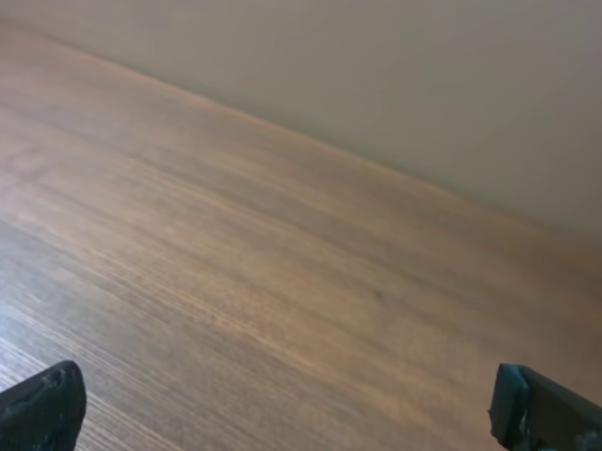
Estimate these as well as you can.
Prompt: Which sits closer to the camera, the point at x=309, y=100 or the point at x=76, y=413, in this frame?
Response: The point at x=76, y=413.

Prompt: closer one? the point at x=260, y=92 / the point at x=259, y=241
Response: The point at x=259, y=241.

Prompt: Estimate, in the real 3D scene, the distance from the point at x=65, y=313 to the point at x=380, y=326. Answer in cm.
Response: 22.5 cm.

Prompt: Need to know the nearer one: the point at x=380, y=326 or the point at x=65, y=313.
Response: The point at x=65, y=313.

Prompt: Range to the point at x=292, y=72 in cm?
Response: 60.6 cm.

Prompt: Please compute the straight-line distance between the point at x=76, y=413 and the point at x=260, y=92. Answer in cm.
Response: 59.4 cm.

